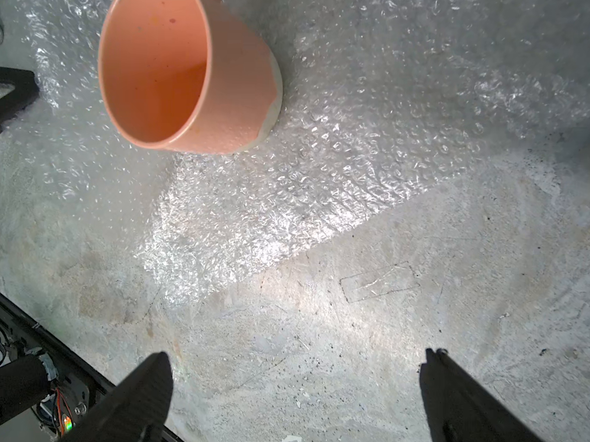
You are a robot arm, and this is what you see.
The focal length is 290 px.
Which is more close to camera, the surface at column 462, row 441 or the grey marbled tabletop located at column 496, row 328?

The surface at column 462, row 441 is closest.

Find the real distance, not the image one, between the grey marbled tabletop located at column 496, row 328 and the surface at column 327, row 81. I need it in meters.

Approximately 0.195 meters.

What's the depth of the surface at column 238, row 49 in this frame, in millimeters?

Somewhere near 159 millimeters.

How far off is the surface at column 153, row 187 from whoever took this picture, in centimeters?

29.6 centimeters, roughly.

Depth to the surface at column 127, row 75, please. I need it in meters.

Roughly 0.180 meters.

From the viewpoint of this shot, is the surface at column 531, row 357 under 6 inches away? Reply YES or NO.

NO

